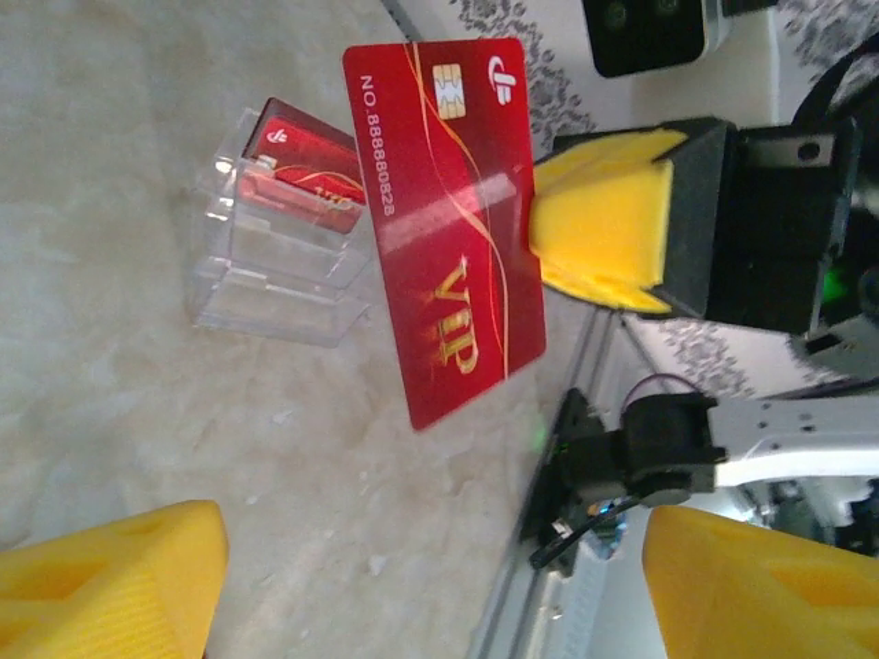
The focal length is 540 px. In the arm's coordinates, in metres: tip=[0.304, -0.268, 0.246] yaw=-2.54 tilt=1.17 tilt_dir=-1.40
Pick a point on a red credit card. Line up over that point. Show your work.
Red credit card: at (441, 106)
Spot straight below the gripper: (64, 600)
Offset right in the picture ≈ -0.016 m (measured in the arm's xy plane; from this camera angle, the point appears right of the landing spot)
Offset up in the picture ≈ 0.083 m
Picture right, in the arm's axes = (cos(yaw), sin(yaw)) = (cos(-2.54), sin(-2.54)) = (-0.824, -0.566)
Picture up, in the arm's axes = (-sin(yaw), cos(yaw)) = (0.566, -0.824)
Move = offset right × picture right + offset up × picture up = -0.016 × (-0.824, -0.566) + 0.083 × (0.566, -0.824) = (0.060, -0.059) m
Target = tip + move = (0.304, -0.268) + (0.060, -0.059) = (0.364, -0.327) m
Distance to move = √(0.060² + (-0.059)²) = 0.084 m
Lined up before moving (within 0.02 m)? 0.084 ≥ 0.02, so no
